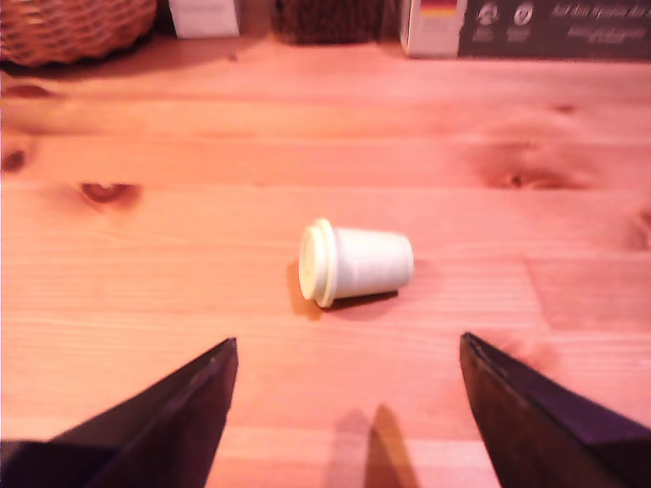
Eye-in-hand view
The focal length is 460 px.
Estimate the camera's range to the surface at (618, 167). In cm, please. Round it. Just the number.
27

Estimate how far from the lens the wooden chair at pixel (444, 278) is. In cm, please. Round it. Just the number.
wooden chair not visible

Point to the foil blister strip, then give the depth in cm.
no foil blister strip in view

